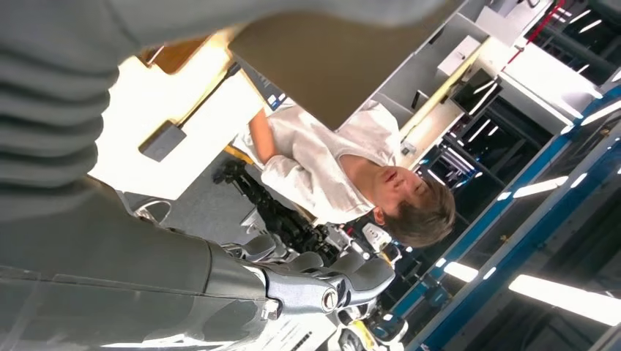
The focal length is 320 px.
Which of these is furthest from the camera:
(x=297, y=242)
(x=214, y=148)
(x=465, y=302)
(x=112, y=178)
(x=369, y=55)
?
(x=465, y=302)

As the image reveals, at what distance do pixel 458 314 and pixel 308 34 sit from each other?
147.94 inches

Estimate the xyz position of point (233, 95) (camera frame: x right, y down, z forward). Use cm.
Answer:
(-13.7, -15.3, 57.0)

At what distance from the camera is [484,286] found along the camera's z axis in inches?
133.04

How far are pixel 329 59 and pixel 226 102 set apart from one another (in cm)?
26.2

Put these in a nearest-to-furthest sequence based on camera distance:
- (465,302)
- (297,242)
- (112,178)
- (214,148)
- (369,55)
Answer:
(369,55)
(112,178)
(214,148)
(297,242)
(465,302)

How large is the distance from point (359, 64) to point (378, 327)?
6.413ft

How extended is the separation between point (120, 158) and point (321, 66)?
1.080 feet

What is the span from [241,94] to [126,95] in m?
0.218

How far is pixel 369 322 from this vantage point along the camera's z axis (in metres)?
1.968

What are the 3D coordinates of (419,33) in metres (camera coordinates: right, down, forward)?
(0.120, -0.161, 0.344)

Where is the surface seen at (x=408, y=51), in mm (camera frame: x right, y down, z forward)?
(107, -139, 341)

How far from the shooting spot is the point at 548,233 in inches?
131.70

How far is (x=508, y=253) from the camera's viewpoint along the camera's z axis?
3.372 meters

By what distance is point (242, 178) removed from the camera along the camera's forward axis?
225.6 centimetres

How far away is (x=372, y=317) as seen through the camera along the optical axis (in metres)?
1.981

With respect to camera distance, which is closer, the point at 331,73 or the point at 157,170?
the point at 331,73

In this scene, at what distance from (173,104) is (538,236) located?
3986mm

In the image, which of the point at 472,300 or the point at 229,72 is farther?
the point at 472,300

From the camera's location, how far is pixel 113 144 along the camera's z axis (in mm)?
443

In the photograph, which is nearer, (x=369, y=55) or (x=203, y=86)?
(x=369, y=55)

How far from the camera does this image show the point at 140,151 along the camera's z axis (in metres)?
0.480

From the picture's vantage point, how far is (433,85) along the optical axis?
8.703 feet
